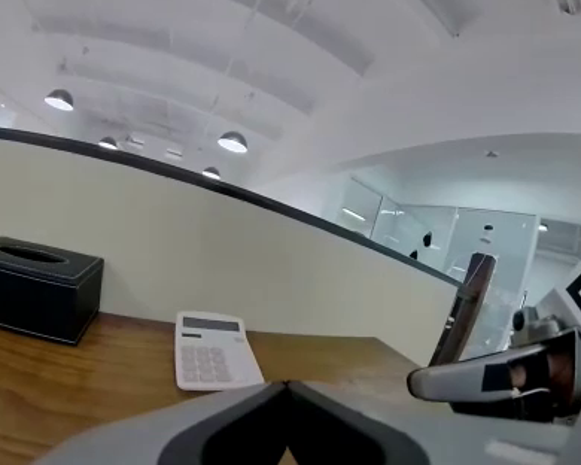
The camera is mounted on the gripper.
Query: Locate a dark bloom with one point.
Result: not in the image
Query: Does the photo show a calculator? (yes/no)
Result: yes
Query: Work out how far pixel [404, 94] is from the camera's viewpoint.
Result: 2302 millimetres
